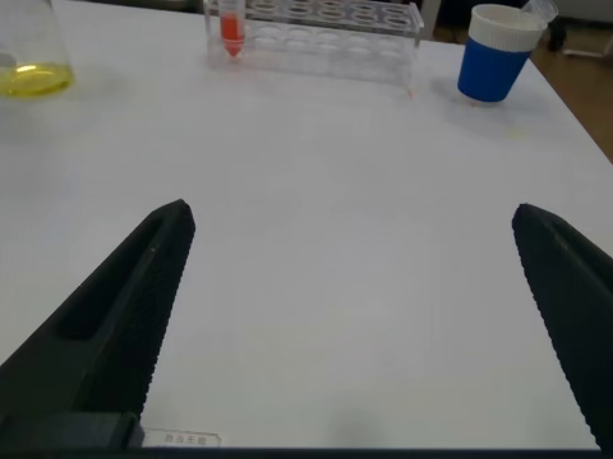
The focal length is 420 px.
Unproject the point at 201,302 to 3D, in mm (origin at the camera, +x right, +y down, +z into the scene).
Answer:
(-65, 46, 260)

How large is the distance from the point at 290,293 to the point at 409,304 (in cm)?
7.8

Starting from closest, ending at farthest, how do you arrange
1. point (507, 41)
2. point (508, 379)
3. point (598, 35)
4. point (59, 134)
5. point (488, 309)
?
point (508, 379) → point (488, 309) → point (59, 134) → point (507, 41) → point (598, 35)

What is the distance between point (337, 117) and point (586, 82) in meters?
2.618

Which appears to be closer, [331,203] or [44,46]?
[331,203]

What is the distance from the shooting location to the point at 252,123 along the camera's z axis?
0.415m

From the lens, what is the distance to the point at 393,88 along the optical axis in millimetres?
493

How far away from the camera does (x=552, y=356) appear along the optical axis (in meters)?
0.246

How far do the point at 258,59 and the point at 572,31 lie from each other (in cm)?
347.9

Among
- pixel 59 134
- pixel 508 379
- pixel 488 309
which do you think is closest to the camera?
pixel 508 379

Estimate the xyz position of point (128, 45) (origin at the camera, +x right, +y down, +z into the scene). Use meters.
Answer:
(-0.223, -0.231, 0.528)

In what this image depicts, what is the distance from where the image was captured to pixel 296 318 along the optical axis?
256mm

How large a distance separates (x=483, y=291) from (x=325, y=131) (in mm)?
218

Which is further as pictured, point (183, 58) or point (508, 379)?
point (183, 58)

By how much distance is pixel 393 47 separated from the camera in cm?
49.6

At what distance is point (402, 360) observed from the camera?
9.42 inches

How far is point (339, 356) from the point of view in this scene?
239mm

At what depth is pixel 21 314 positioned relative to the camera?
24.7 centimetres

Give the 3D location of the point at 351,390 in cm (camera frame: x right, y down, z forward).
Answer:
(2.5, 8.8, 22.5)

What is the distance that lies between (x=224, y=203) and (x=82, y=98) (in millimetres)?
220

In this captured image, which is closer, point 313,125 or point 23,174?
point 23,174

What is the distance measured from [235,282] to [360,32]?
1.175 feet

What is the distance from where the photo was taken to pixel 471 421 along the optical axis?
0.708 ft
